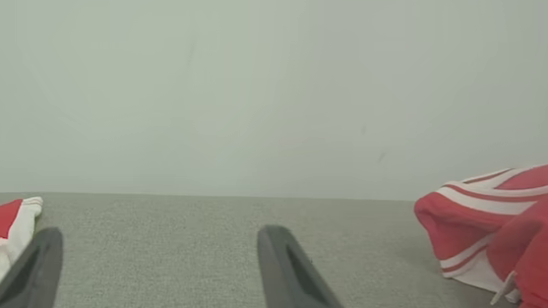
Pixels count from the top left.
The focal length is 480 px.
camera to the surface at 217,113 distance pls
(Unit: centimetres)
63.6

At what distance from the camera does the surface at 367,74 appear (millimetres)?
663

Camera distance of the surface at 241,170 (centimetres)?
66.4

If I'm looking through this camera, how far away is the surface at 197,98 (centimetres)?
62.6

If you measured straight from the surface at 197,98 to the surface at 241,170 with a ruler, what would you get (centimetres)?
11.5

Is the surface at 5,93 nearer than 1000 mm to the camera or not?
yes

